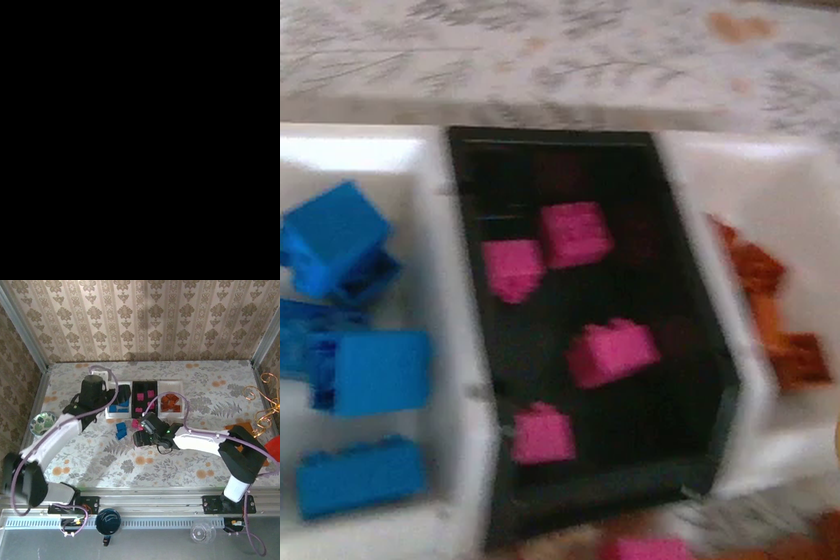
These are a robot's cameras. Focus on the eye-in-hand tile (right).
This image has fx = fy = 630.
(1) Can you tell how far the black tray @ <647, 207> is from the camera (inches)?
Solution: 13.1 inches.
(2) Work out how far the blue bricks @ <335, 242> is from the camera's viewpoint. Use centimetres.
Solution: 27.5 centimetres.
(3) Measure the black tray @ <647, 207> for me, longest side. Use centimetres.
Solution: 18.0 centimetres.
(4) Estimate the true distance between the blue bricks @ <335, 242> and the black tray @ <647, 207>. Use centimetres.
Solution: 15.9 centimetres.
